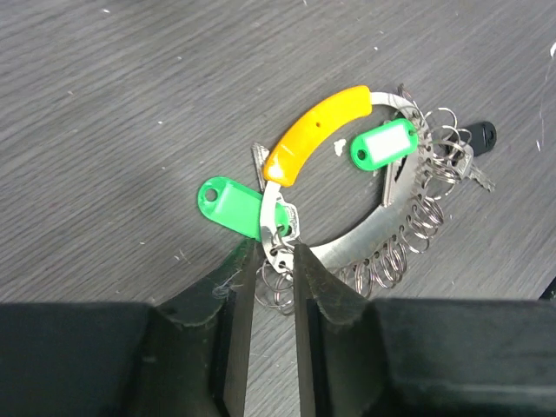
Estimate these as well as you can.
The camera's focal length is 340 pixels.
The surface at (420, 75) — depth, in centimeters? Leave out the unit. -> 22
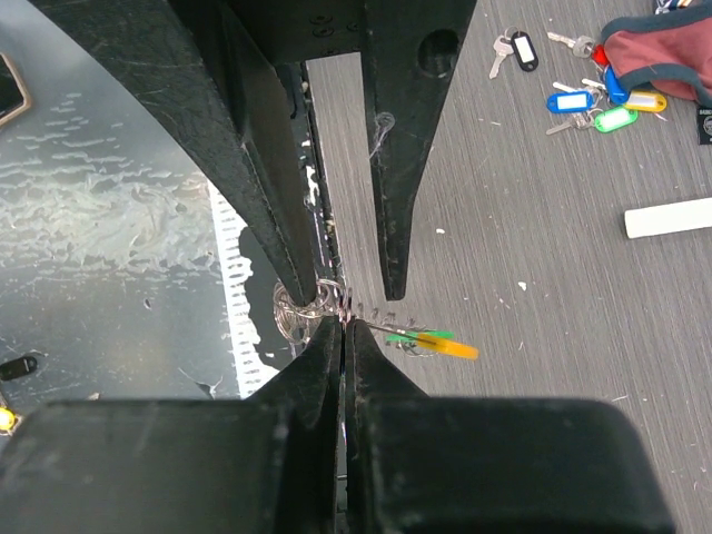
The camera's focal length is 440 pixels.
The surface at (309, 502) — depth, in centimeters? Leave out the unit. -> 6
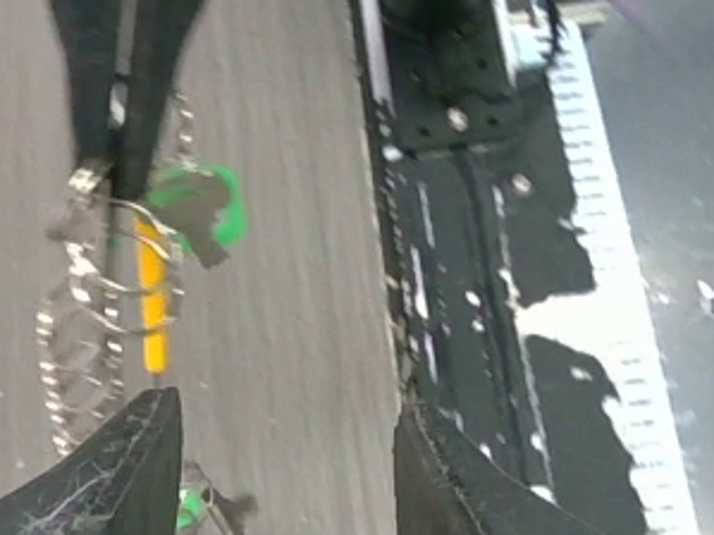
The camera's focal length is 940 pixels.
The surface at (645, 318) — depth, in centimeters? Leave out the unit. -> 51
